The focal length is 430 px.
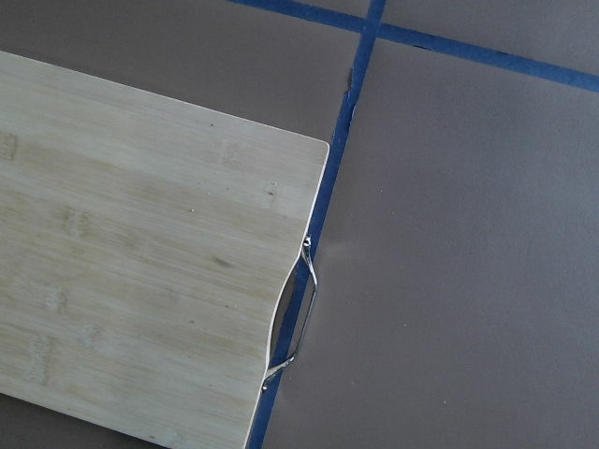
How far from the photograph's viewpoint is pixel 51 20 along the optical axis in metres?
0.313

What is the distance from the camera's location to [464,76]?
0.973 ft

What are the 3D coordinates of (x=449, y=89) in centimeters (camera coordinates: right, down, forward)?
(10.3, -9.2, 29.8)

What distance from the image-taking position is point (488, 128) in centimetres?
29.8

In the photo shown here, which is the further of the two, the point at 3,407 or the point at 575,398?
the point at 3,407

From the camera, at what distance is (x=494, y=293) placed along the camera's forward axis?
1.004ft

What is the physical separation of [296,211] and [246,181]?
0.040 meters

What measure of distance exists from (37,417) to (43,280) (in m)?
0.110

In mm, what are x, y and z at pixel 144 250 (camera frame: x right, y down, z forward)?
(-111, 19, 309)

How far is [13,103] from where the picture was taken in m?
0.309

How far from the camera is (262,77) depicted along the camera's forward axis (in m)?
0.305

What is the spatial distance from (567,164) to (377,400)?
0.214 metres

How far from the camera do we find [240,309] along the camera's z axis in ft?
1.007

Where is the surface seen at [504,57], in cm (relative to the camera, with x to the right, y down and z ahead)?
(13.8, -11.3, 29.4)

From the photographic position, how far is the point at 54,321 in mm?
317

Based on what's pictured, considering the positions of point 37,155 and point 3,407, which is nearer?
point 37,155

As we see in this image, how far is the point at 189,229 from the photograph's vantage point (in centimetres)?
30.5

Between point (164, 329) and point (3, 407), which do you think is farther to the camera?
point (3, 407)

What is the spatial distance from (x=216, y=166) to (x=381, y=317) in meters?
0.159

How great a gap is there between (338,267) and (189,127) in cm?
14.4

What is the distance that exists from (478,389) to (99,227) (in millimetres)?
296
